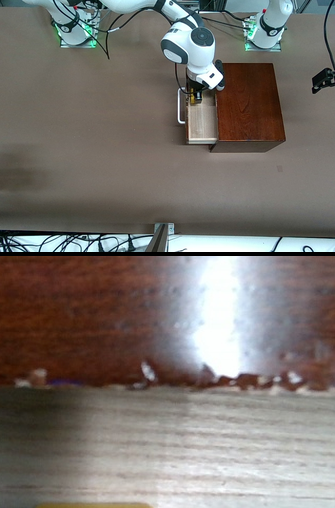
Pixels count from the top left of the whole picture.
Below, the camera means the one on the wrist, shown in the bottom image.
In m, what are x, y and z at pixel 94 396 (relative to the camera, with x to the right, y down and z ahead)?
(-0.029, 0.006, 0.160)

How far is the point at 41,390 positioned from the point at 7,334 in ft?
0.284

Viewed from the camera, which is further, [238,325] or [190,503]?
[190,503]

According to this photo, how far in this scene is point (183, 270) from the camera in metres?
0.079

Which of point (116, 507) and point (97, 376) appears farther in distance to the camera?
point (116, 507)

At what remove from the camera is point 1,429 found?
154 mm

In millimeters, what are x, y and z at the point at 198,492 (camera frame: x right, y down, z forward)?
(13, 46, 168)

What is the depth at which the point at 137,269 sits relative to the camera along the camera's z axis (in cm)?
7.8

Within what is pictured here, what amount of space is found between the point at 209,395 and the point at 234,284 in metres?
0.092

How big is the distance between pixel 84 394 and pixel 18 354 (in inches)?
3.43

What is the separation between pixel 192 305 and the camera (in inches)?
3.11

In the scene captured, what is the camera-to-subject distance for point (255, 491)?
0.567 feet

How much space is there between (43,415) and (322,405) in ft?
0.378

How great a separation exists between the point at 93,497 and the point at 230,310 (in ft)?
0.356

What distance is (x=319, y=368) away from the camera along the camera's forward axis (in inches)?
3.25

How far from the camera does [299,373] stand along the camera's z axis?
0.082m

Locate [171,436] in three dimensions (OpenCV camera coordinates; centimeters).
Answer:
(0.1, 2.2, 16.6)

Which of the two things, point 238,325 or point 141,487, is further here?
point 141,487

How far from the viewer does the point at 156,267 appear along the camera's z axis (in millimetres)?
78

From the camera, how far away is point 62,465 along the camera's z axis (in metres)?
0.158
